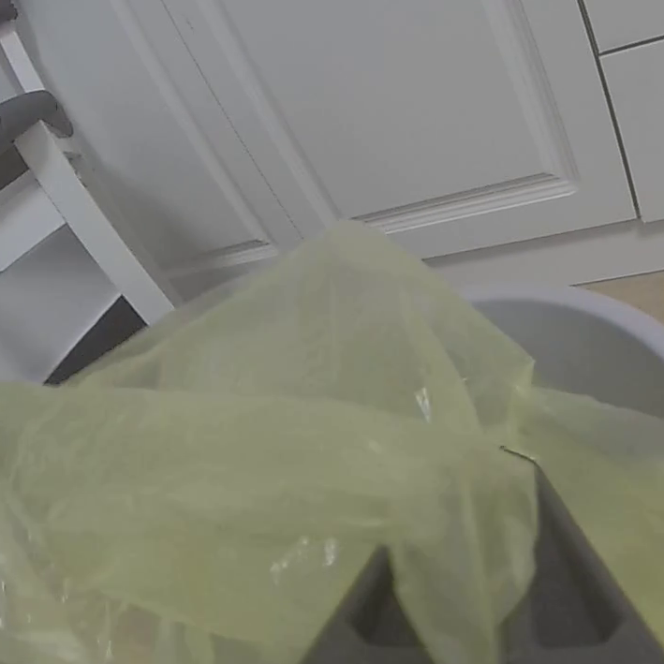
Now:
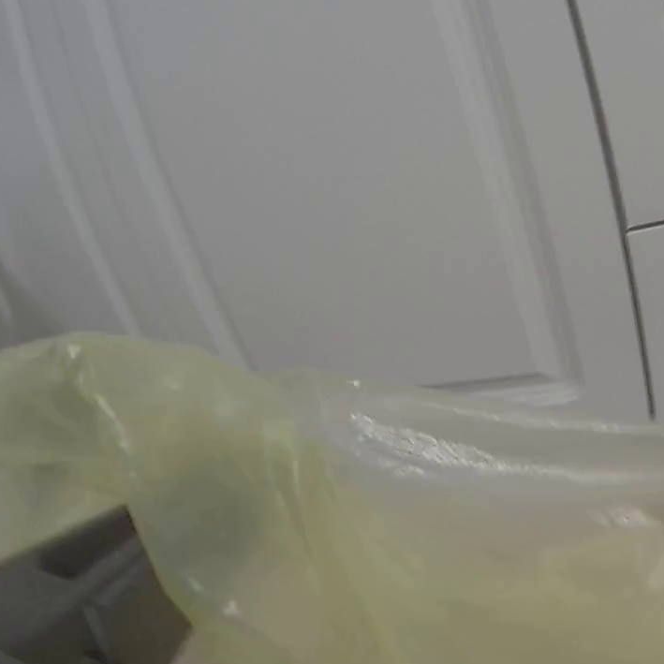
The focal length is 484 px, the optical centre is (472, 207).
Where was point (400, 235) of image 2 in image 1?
[432, 73]
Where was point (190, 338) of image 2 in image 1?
[274, 182]
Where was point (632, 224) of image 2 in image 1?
[602, 50]
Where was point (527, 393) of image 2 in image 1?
[538, 190]
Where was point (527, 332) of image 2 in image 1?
[533, 140]
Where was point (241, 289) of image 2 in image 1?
[313, 133]
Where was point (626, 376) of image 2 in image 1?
[611, 171]
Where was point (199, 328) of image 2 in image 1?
[280, 171]
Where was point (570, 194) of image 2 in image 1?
[555, 30]
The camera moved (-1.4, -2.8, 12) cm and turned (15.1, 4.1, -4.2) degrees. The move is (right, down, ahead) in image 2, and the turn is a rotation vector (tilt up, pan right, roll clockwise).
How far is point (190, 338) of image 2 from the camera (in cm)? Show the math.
Same point in image 1: (274, 182)
Lens distortion: too large to triangulate
Depth ≈ 40.5 cm
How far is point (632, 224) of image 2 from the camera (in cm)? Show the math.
Same point in image 1: (602, 50)
Lens distortion: too large to triangulate
Depth ≈ 29.8 cm
